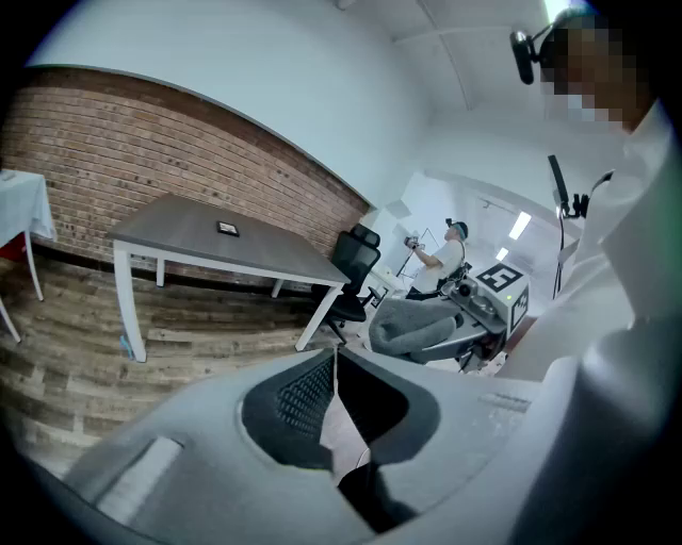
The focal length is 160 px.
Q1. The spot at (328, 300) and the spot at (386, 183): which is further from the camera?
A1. The spot at (386, 183).

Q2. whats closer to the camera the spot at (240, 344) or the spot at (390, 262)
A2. The spot at (240, 344).

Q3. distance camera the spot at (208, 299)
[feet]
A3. About 4.0 ft.

